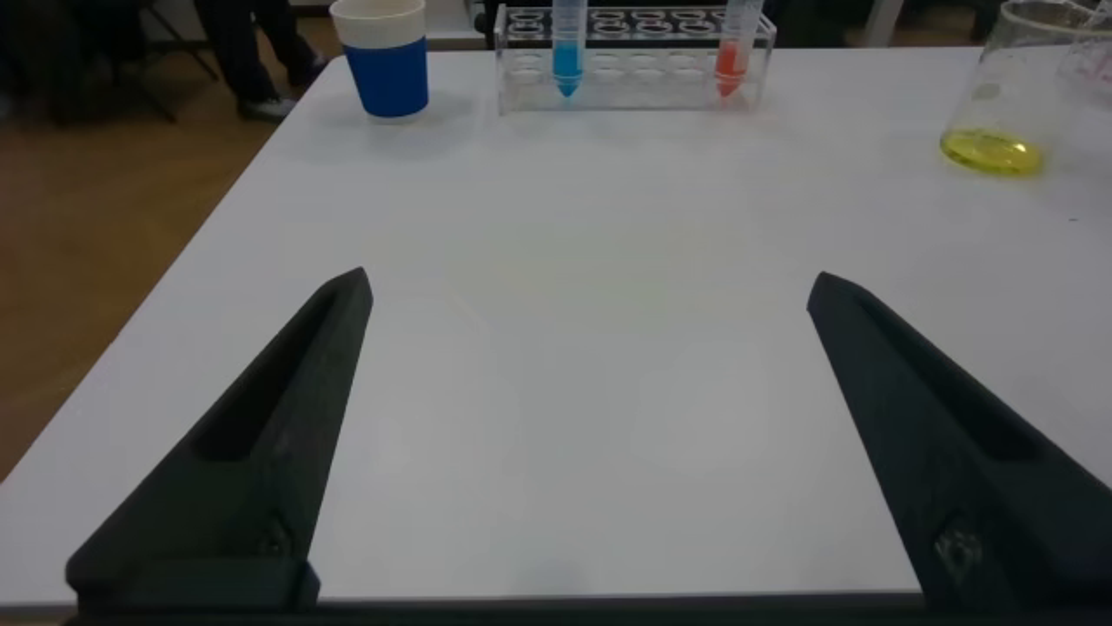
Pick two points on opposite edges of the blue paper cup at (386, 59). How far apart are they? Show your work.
Physical span ~ 6.4 cm
Endpoints: (348, 61), (426, 58)
Span in the image = sqrt((426 - 348)**2 + (61 - 58)**2) = 78 px
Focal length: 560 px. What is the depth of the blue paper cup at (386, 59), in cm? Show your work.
Depth = focal length * physical span / span in the image = 560 * 6.4 / 78 = 45.9 cm
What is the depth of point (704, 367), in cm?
29.3
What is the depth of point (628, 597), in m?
0.211
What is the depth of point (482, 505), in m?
0.239
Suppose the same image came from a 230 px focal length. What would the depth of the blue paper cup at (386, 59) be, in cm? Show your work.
Depth = focal length * physical span / span in the image = 230 * 6.4 / 78 = 18.9 cm
